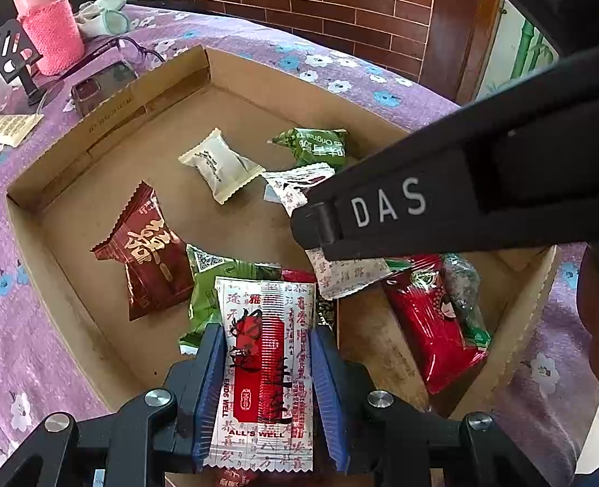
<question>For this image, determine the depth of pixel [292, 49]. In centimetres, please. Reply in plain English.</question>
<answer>Pixel [292, 49] sits about 29.5 cm away.</answer>
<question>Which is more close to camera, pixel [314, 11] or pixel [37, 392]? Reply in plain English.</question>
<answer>Should be pixel [37, 392].</answer>
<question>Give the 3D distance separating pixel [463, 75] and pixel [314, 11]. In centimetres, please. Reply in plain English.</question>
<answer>It comes to 44.0 cm.</answer>
